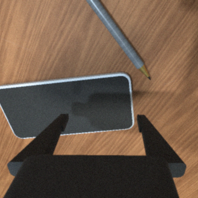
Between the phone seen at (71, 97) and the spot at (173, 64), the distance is 12 cm.
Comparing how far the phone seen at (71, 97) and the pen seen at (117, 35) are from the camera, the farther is the phone.
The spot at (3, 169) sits 29 cm from the camera.
